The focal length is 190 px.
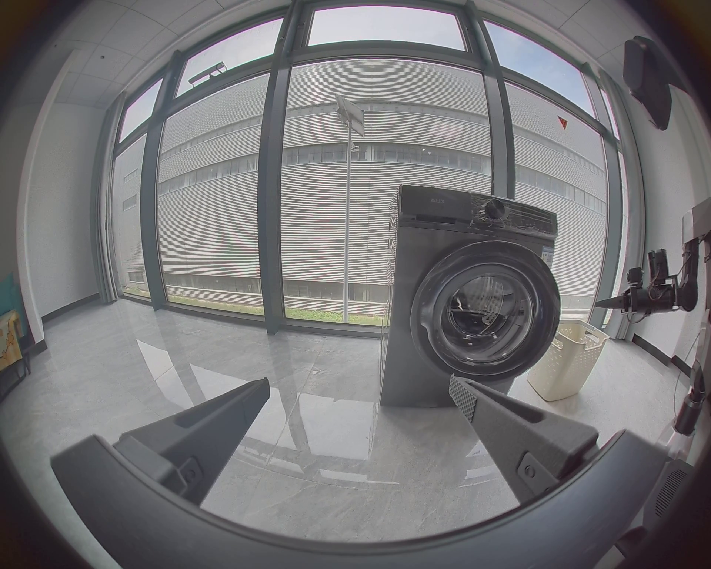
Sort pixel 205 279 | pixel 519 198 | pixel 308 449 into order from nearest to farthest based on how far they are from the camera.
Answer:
pixel 308 449, pixel 519 198, pixel 205 279

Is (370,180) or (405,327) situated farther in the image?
(370,180)

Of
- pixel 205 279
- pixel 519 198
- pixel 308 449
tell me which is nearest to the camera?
pixel 308 449

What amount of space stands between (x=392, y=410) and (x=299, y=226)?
1170mm

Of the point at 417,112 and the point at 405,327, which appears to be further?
the point at 417,112

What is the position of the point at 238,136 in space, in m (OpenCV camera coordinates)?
(-0.853, -1.088, 1.064)

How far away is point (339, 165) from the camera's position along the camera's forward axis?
3.569 ft

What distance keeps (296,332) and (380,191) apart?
109.7 centimetres

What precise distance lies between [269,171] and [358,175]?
54.5cm

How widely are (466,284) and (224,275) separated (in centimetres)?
161.6

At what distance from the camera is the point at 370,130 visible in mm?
1006

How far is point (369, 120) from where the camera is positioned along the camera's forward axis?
3.246 feet

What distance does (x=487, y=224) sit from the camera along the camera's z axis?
485 millimetres

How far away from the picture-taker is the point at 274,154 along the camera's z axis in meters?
1.012

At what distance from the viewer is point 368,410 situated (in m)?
0.710

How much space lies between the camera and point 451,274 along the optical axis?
54.9 centimetres

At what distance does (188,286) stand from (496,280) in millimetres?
2195

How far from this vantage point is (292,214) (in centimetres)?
120.5

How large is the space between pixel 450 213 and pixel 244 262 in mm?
1371

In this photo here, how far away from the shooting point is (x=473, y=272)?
1.774 ft

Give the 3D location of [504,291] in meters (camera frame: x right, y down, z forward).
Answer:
(0.513, 0.025, 0.554)

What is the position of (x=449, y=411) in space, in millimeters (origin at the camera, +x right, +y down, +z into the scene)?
(404, 544, 675)

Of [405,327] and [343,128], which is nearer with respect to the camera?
[405,327]
